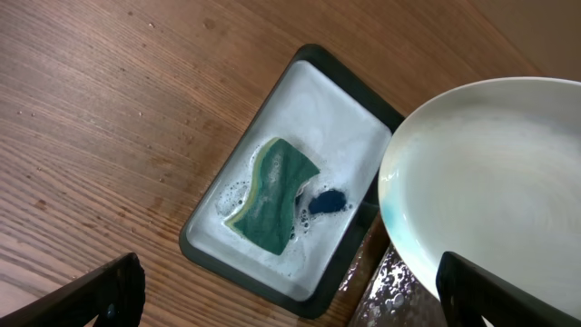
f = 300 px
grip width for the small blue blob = 28 mm
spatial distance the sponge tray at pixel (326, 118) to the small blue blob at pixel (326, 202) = 105 mm
